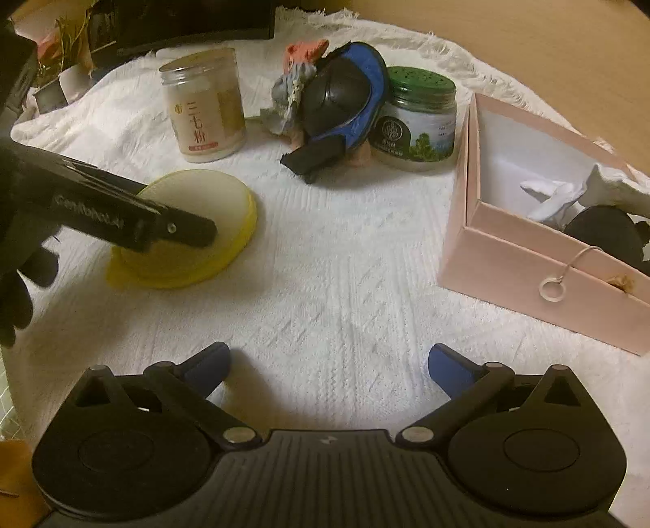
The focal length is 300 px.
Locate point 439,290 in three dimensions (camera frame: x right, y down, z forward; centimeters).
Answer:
(6.6, 0.8, 17.6)

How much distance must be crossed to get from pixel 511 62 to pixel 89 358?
492 mm

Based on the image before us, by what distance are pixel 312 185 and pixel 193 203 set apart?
0.094 meters

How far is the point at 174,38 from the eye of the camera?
16.18 inches

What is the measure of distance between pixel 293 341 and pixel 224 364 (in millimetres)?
45

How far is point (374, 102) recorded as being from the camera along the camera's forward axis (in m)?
0.194

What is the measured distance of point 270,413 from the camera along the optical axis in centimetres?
13.3

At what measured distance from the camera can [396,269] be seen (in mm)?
185

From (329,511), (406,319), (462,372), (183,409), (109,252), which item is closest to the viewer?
(329,511)

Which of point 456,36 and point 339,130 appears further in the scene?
point 456,36

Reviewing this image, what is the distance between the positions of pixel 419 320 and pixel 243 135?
0.779 ft

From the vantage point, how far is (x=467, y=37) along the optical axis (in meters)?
0.261

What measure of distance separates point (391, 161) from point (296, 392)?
0.198 metres

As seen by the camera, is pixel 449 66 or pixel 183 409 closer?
pixel 183 409

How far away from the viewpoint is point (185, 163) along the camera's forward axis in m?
0.261

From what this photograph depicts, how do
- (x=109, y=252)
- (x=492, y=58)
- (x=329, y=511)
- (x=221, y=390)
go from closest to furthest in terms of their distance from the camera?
(x=329, y=511), (x=221, y=390), (x=109, y=252), (x=492, y=58)

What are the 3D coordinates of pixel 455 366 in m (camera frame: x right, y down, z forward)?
(0.046, 0.033, 0.101)

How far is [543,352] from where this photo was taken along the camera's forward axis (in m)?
0.148

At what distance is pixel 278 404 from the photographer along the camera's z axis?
0.445ft

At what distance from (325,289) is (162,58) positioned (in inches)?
24.58

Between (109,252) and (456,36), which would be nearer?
(109,252)

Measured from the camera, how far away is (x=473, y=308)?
0.167m

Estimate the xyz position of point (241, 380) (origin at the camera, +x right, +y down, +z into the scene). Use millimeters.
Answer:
(-45, 52, 142)
